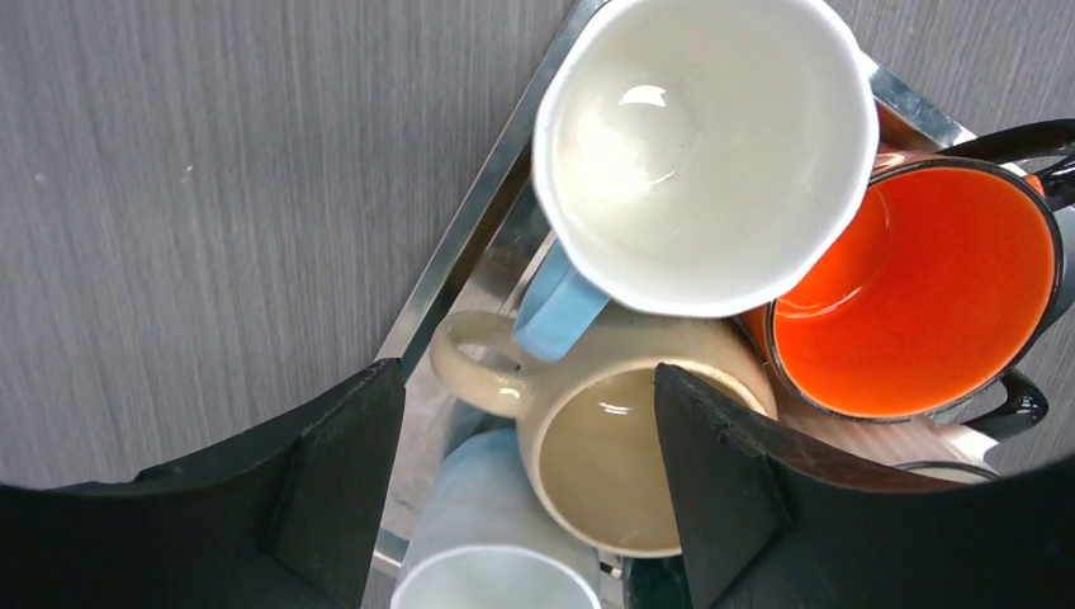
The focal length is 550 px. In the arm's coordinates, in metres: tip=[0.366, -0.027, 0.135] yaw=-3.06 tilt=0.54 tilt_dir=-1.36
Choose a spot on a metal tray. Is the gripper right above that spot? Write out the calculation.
Metal tray: at (491, 250)
Spot straight below the gripper: (534, 343)
Gap right in the picture ≈ -0.028 m
Gap up in the picture ≈ 0.005 m
Picture right, in the arm's axes = (cos(yaw), sin(yaw)) = (cos(-3.06), sin(-3.06)) = (-0.997, -0.082)
Picture up, in the arm's axes = (-sin(yaw), cos(yaw)) = (0.082, -0.997)
Move = gap right × picture right + gap up × picture up = -0.028 × (-0.997, -0.082) + 0.005 × (0.082, -0.997) = (0.028, -0.003) m
Target = tip + move = (0.366, -0.027) + (0.028, -0.003) = (0.394, -0.030) m
Distance to move = √(0.028² + (-0.003)²) = 0.028 m
Lined up (within 0.02 m)? 0.028 ≥ 0.02, so no
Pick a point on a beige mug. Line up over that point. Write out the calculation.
Beige mug: at (606, 506)
Spot straight below the gripper: (534, 343)
Gap right in the picture ≈ 0.026 m
Gap up in the picture ≈ -0.078 m
Picture right, in the arm's axes = (cos(yaw), sin(yaw)) = (cos(-3.06), sin(-3.06)) = (-0.997, -0.082)
Picture up, in the arm's axes = (-sin(yaw), cos(yaw)) = (0.082, -0.997)
Move = gap right × picture right + gap up × picture up = 0.026 × (-0.997, -0.082) + (-0.078) × (0.082, -0.997) = (-0.032, 0.076) m
Target = tip + move = (0.366, -0.027) + (-0.032, 0.076) = (0.334, 0.049) m
Distance to move = √((-0.032)² + 0.076²) = 0.082 m
Lined up to begin with (within 0.02 m)? 0.082 ≥ 0.02, so no
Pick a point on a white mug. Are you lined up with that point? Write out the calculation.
White mug: at (487, 538)
Spot straight below the gripper: (534, 343)
Gap right in the picture ≈ -0.020 m
Gap up in the picture ≈ -0.089 m
Picture right, in the arm's axes = (cos(yaw), sin(yaw)) = (cos(-3.06), sin(-3.06)) = (-0.997, -0.082)
Picture up, in the arm's axes = (-sin(yaw), cos(yaw)) = (0.082, -0.997)
Move = gap right × picture right + gap up × picture up = -0.020 × (-0.997, -0.082) + (-0.089) × (0.082, -0.997) = (0.013, 0.090) m
Target = tip + move = (0.366, -0.027) + (0.013, 0.090) = (0.379, 0.063) m
Distance to move = √(0.013² + 0.090²) = 0.091 m
Lined up (within 0.02 m)? 0.091 ≥ 0.02, so no
